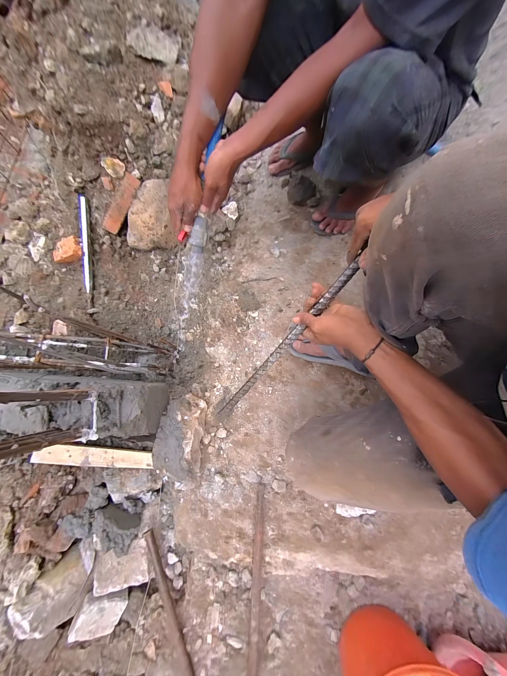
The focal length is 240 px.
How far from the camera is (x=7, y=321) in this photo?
2.794 ft

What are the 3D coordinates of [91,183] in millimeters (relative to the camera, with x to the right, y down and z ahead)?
(-514, -489, 753)

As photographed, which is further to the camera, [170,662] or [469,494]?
[170,662]

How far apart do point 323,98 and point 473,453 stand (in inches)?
22.32

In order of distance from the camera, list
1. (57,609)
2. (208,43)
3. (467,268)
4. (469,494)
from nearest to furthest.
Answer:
(467,268), (469,494), (208,43), (57,609)

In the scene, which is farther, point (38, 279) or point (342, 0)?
point (38, 279)

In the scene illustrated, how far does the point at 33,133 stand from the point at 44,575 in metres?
1.543

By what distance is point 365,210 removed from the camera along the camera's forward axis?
34.9 centimetres

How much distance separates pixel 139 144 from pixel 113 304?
1.645ft

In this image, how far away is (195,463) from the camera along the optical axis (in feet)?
1.958

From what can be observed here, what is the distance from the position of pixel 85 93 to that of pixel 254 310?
78.2 cm

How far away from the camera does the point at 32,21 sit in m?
0.678

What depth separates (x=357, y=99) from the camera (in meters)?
0.344

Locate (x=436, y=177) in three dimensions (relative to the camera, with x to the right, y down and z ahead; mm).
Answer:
(127, -111, 165)

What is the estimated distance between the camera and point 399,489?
1.229 ft

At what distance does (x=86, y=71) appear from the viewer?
666 mm

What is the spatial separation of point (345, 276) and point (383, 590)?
2.656 ft

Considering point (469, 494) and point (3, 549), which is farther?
point (3, 549)

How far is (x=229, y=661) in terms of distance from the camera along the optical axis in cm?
57.4

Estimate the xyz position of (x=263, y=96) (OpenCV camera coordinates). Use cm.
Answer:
(2.1, -51.9, 51.1)

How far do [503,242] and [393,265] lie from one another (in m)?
0.070

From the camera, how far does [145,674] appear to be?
1.854 feet

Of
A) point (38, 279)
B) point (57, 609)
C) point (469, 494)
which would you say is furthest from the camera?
point (38, 279)
